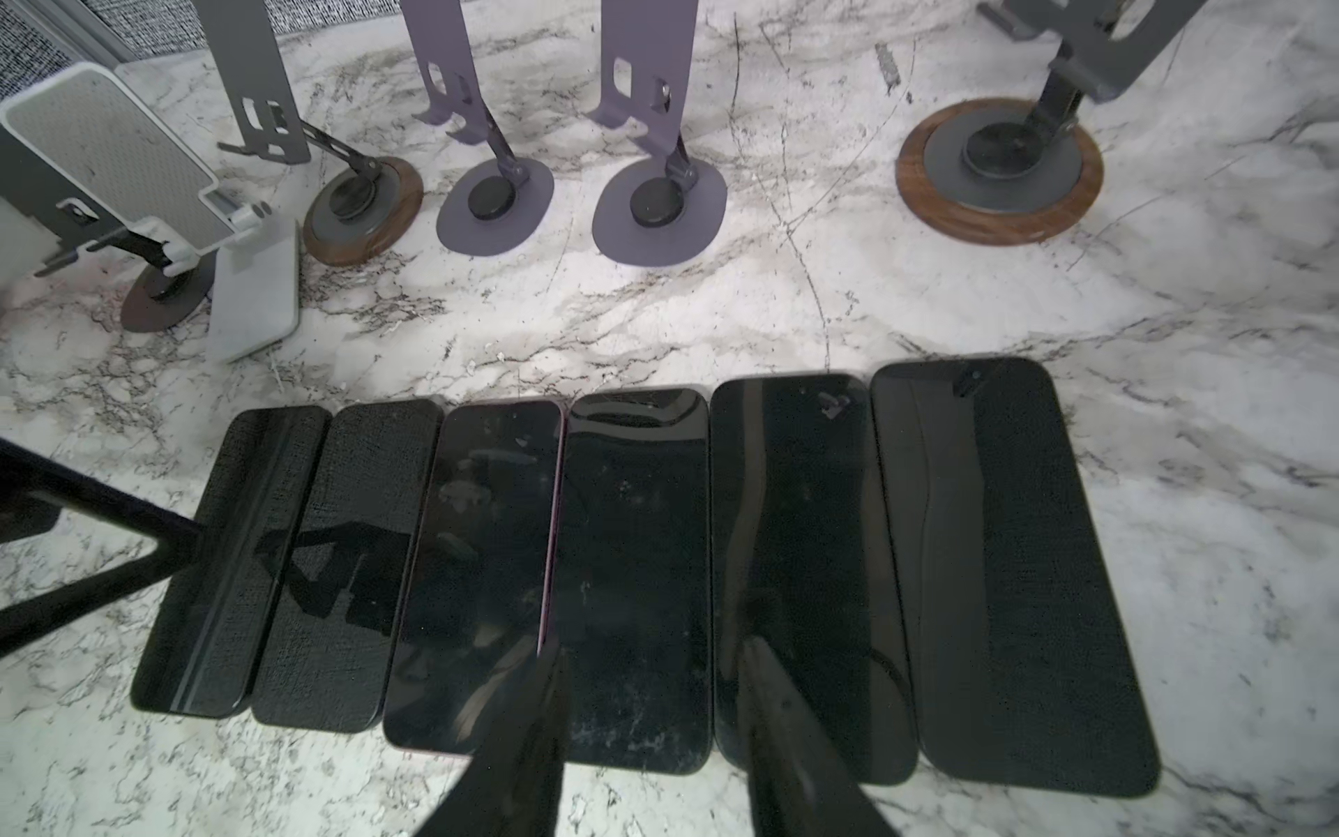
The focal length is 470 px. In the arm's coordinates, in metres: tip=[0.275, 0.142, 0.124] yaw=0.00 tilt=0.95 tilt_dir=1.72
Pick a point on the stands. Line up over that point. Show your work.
Stands: at (668, 44)
Spot straight below the gripper: (698, 660)
Error right in the picture: about 0.010 m (measured parallel to the ground, though from here the point appears left of the landing spot)
Error up in the picture: about 0.228 m
Picture right, in the arm's axes = (cos(yaw), sin(yaw)) = (cos(0.00), sin(0.00)) = (1.000, 0.000)
Picture up, in the arm's axes = (-sin(yaw), cos(yaw)) = (0.000, 1.000)
Move = error right * picture right + error up * picture up = 0.010 * (1.000, 0.000) + 0.228 * (0.000, 1.000) = (0.010, 0.228) m
Target = tip + move = (0.275, 0.142) + (0.010, 0.228) = (0.285, 0.370) m
Length of the move = sqrt(0.010^2 + 0.228^2) = 0.228 m
Lined up already (within 0.02 m)? 0.228 >= 0.02, so no
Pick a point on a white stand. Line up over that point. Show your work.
White stand: at (116, 145)
Spot straight below the gripper: (698, 660)
Error right in the picture: about -0.308 m
Error up in the picture: about 0.248 m
Picture right, in the arm's axes = (cos(yaw), sin(yaw)) = (cos(0.00), sin(0.00)) = (1.000, 0.000)
Picture up, in the arm's axes = (-sin(yaw), cos(yaw)) = (0.000, 1.000)
Move = error right * picture right + error up * picture up = -0.308 * (1.000, 0.000) + 0.248 * (0.000, 1.000) = (-0.308, 0.248) m
Target = tip + move = (0.275, 0.142) + (-0.308, 0.248) = (-0.033, 0.390) m
Length of the move = sqrt((-0.308)^2 + 0.248^2) = 0.395 m
Lined up already (within 0.02 m)? 0.395 >= 0.02, so no
